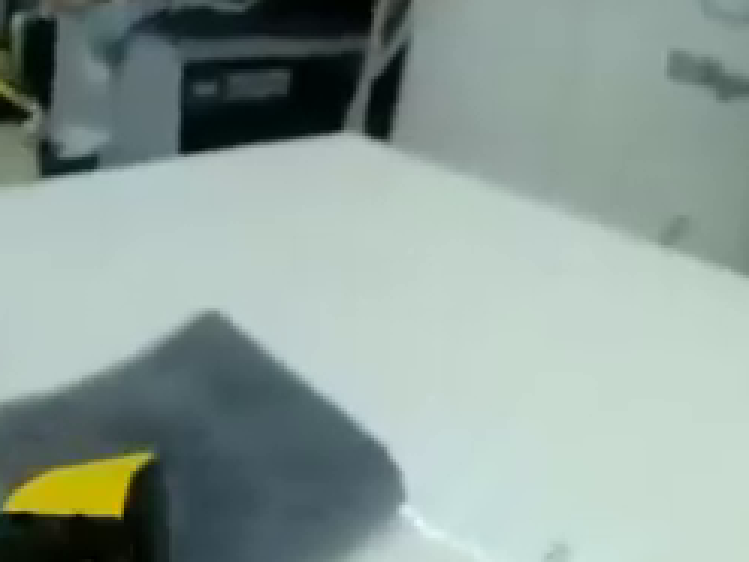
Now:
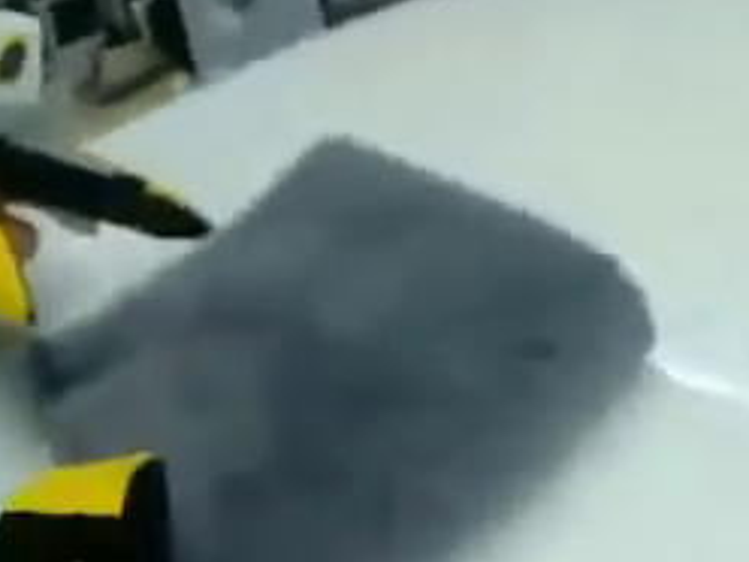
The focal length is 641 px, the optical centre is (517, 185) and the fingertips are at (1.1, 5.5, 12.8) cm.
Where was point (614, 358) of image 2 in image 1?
[370, 511]
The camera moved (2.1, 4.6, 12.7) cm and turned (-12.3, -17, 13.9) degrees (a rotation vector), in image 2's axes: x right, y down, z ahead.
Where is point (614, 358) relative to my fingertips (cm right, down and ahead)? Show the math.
Match in image 1: (370, 511)
Lens distortion: too large to triangulate
Depth by eye ≈ 20.5 cm
Right of the camera ≈ 3.2 cm
Down from the camera ≈ 5.7 cm
From the fingertips = (right, down, depth) − fingertips = (3.2, 5.7, 20.5) − (1.1, 5.5, 12.8) = (2.1, 0.2, 7.7) cm
Between the fingers? no
